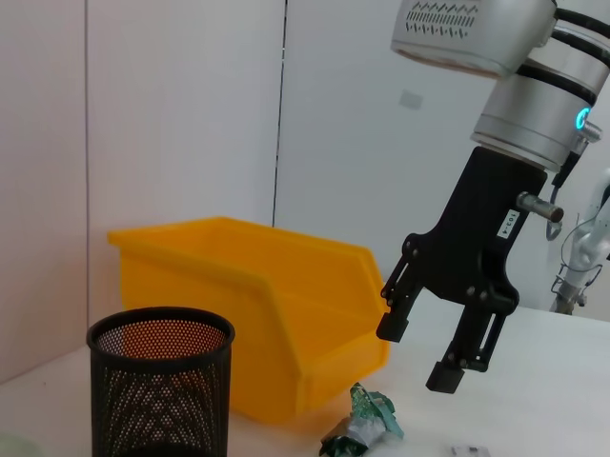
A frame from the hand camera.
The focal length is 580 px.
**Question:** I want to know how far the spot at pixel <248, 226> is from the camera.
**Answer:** Approximately 57.1 cm.

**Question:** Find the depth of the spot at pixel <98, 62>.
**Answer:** The depth is 51.6 cm.

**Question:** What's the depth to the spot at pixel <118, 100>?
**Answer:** Around 54.5 cm.

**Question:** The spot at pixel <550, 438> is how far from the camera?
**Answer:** Roughly 44.8 cm from the viewpoint.

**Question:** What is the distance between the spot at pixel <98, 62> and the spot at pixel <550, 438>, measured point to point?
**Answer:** My estimate is 48.5 cm.

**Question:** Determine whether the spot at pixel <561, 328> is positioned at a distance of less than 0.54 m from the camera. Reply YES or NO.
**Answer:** NO

